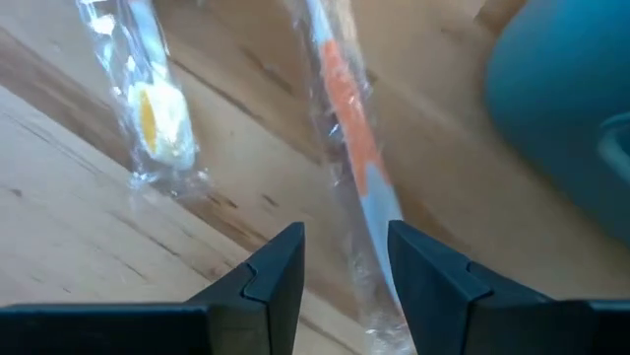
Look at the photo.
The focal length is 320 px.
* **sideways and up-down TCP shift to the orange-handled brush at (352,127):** right by 0.2cm, up by 2.8cm
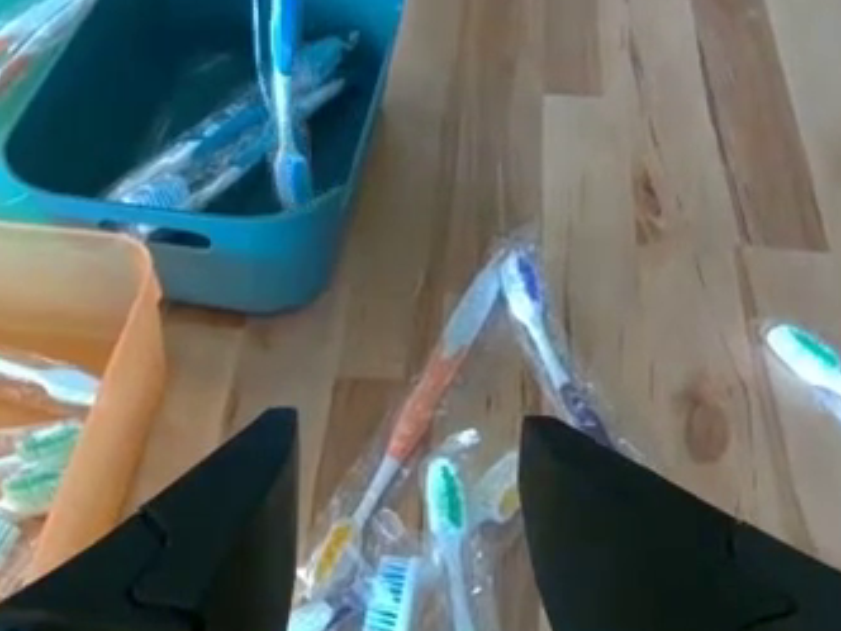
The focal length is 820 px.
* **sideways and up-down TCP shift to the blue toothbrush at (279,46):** left by 3.4cm, up by 4.6cm
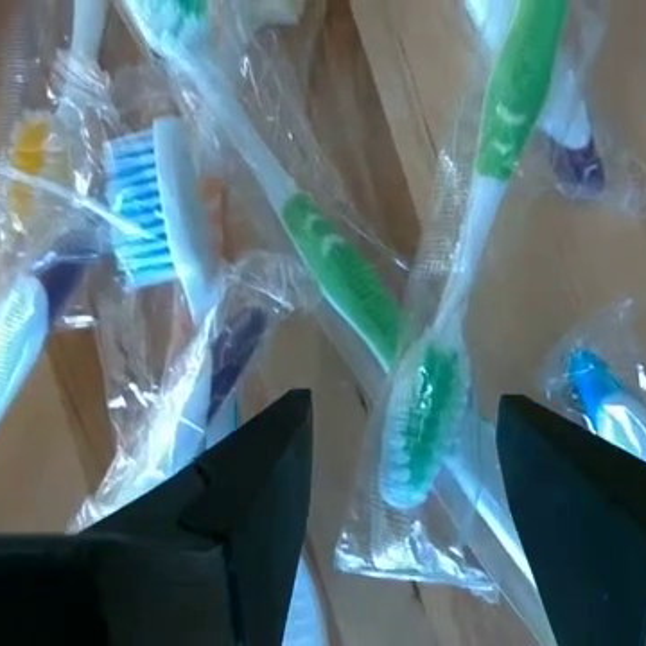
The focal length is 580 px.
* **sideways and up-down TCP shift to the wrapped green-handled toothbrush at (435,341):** right by 0.5cm, up by 1.6cm
